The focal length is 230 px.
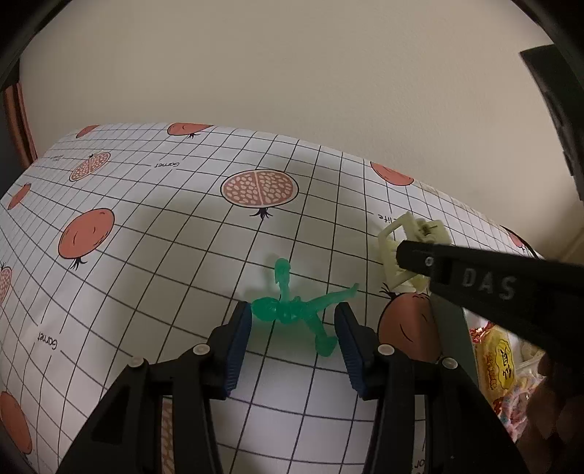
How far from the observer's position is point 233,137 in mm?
252

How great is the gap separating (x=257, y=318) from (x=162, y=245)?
0.09m

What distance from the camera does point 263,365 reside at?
11.1cm

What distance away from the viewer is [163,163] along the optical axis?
20.7 cm

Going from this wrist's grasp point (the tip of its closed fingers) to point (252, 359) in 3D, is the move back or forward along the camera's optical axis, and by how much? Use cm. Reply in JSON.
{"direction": "back", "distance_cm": 1.8}

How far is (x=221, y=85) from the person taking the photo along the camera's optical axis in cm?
26.0

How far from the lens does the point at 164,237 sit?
5.93 inches

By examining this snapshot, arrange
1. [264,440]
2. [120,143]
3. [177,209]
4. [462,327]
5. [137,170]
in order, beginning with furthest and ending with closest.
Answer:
[120,143] → [137,170] → [177,209] → [462,327] → [264,440]

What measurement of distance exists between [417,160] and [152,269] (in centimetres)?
36.5

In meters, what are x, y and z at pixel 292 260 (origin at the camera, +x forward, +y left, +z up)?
(0.156, -0.001, -0.007)

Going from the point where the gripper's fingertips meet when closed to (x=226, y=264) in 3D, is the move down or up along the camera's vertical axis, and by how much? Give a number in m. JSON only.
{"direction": "up", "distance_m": 0.026}

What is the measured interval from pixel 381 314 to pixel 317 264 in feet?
0.19

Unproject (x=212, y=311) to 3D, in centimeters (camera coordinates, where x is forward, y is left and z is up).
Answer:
(12.5, 4.7, -3.7)

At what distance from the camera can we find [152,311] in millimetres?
117

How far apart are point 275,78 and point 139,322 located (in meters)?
0.33

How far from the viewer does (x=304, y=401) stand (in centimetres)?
10.1

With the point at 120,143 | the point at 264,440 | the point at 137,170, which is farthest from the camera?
the point at 120,143

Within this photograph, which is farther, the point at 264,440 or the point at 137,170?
the point at 137,170

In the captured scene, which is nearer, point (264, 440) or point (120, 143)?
point (264, 440)

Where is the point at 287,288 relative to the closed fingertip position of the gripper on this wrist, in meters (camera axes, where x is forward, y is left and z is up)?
(0.007, 0.002, 0.011)

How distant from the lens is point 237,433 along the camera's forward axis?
0.09 meters

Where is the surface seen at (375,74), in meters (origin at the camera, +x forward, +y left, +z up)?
(0.215, -0.113, 0.237)

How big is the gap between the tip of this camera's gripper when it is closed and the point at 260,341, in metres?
0.03

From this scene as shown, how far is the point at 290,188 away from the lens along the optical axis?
204 mm

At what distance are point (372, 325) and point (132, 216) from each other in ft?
0.68

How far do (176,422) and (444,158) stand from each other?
0.41 metres

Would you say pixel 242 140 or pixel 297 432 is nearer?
pixel 297 432
